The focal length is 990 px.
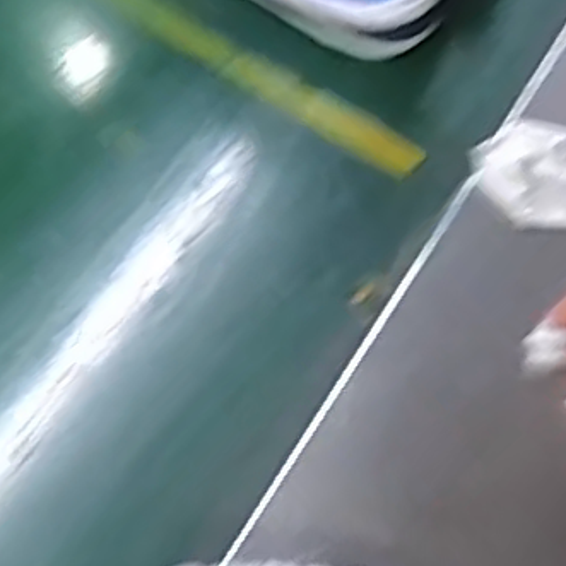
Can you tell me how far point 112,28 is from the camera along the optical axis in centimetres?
65.3

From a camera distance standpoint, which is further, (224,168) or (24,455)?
(224,168)

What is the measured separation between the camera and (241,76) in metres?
0.629

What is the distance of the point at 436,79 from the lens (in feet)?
2.129

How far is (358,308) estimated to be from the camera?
581 mm

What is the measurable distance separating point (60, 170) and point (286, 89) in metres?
0.155

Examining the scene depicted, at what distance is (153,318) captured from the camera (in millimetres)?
589

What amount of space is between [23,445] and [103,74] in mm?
248

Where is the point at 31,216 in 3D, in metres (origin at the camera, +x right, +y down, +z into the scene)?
(-0.157, -0.043, 0.629)

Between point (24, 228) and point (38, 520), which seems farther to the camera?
point (24, 228)

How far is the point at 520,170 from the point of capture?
0.555 m

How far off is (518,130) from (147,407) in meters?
0.262

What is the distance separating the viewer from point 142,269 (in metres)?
0.603

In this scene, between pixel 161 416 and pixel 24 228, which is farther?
pixel 24 228

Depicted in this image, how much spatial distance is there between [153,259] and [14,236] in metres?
0.092

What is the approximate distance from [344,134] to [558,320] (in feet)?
0.585

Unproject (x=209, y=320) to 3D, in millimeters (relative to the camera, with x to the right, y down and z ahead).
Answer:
(-43, 21, 586)

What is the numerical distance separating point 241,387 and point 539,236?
190 mm

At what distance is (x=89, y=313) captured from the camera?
1.968 feet

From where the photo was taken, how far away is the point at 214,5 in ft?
2.172

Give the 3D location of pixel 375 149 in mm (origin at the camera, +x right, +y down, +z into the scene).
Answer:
(57, -82, 602)
